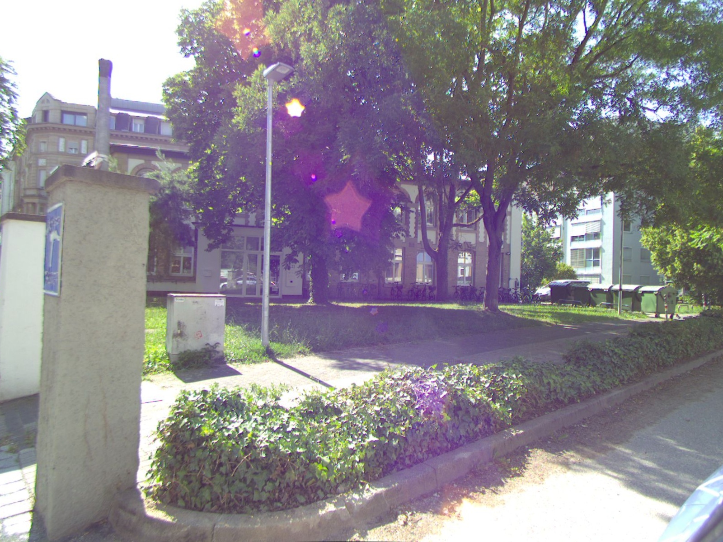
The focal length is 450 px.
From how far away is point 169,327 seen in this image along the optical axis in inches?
257

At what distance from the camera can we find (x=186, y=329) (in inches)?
257

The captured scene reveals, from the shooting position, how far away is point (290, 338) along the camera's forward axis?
8.61m

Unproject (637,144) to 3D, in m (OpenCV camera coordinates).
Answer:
(5.44, -2.40, 8.95)

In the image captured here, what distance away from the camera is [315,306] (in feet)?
57.2

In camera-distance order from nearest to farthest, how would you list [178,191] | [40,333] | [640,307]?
[40,333], [178,191], [640,307]

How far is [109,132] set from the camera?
273 cm

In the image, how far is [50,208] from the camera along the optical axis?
38.2 meters

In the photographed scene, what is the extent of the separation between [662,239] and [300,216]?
3474cm

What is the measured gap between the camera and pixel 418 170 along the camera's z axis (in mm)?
7859

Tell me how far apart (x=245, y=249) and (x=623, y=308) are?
17986 mm

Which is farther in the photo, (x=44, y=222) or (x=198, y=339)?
(x=44, y=222)

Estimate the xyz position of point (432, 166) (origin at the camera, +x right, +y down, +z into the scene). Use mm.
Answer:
(1219, -1739, 7789)

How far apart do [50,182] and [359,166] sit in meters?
40.3

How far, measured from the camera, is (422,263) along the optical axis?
1162 inches

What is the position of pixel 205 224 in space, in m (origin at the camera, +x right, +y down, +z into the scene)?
(-6.45, -1.87, 18.41)

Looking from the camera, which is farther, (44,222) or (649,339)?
(44,222)

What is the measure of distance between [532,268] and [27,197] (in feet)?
172

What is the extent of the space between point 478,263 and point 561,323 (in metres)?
16.2

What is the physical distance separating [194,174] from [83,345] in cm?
1331

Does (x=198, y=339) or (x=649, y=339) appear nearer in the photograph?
(x=198, y=339)

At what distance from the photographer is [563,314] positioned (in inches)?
680

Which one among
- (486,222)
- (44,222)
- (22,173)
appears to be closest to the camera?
(486,222)
